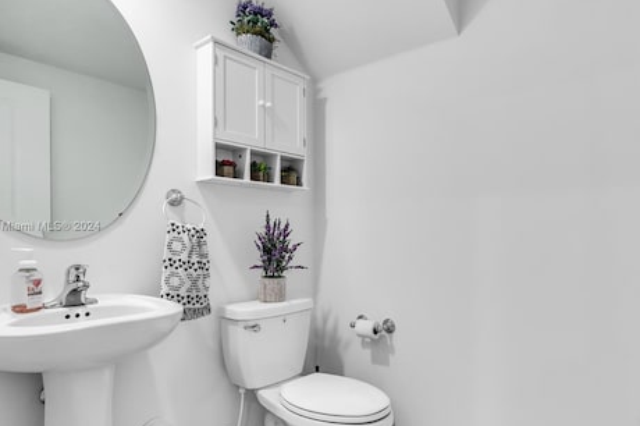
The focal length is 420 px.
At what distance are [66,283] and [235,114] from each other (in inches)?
36.7

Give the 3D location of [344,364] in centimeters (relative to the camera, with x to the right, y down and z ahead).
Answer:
(14, 82, 223)

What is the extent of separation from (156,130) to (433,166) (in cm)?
120

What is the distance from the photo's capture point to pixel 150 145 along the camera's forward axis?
1804mm

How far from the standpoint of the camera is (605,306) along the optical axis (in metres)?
1.41

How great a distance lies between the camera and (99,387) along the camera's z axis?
1.40 metres

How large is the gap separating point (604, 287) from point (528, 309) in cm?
29

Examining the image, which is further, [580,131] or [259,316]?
[259,316]

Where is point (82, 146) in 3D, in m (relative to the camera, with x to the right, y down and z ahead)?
(-0.85, -0.24, 1.64)

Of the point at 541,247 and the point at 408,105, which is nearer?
the point at 541,247

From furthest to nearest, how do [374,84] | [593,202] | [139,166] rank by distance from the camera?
[374,84] > [139,166] > [593,202]

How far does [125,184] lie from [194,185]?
0.92ft

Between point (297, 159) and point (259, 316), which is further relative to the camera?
point (297, 159)

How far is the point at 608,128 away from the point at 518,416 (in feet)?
3.88

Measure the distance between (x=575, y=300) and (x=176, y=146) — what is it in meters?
1.73

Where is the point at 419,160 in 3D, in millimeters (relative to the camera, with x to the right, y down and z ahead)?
(482, -248, 1969)

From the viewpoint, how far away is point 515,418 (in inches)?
63.5

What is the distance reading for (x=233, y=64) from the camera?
1935 millimetres

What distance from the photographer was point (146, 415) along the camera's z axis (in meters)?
1.73

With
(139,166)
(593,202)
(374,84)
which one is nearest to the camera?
(593,202)

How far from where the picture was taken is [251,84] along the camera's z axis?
6.54ft

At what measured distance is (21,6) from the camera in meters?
1.56

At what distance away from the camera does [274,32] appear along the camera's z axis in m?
2.30
